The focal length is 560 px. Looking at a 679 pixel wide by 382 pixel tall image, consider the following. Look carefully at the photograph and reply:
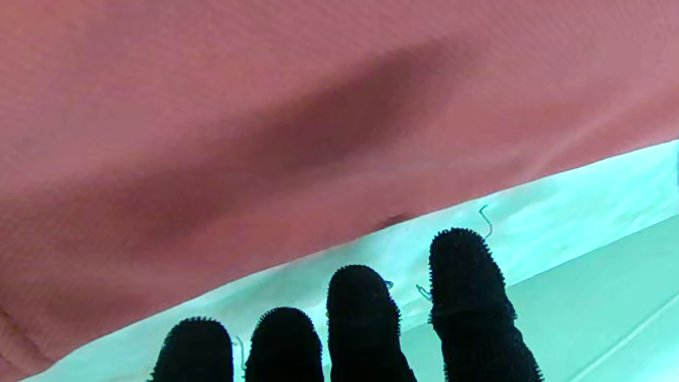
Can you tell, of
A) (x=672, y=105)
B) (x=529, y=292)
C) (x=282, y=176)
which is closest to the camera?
(x=282, y=176)

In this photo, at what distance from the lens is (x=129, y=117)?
107mm

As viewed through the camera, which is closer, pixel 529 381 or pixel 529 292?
pixel 529 381

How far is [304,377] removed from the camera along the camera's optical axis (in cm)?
10.9

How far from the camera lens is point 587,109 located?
0.581ft

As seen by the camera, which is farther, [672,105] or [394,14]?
[672,105]

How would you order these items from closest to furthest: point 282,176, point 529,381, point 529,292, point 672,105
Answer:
point 529,381 < point 282,176 < point 672,105 < point 529,292

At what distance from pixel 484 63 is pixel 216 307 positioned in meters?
0.106

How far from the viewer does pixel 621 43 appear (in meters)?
0.157

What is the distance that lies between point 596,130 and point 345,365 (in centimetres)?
13.3

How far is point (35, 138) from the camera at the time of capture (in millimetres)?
102

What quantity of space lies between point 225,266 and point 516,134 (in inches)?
3.75

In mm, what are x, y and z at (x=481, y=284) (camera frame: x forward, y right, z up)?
(115, 30, -20)

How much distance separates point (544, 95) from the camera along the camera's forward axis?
160mm

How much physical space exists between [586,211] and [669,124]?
0.057m

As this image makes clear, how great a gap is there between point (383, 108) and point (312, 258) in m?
0.060

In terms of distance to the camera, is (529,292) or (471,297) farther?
(529,292)

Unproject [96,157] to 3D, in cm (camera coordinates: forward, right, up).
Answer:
(11.0, -4.6, 0.6)

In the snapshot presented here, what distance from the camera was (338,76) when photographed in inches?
4.75

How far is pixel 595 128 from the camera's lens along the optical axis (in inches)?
7.50

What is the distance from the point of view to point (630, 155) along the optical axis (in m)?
0.225

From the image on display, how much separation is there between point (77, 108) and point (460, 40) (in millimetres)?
80

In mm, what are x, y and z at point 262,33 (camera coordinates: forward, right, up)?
(106, -14, 28)
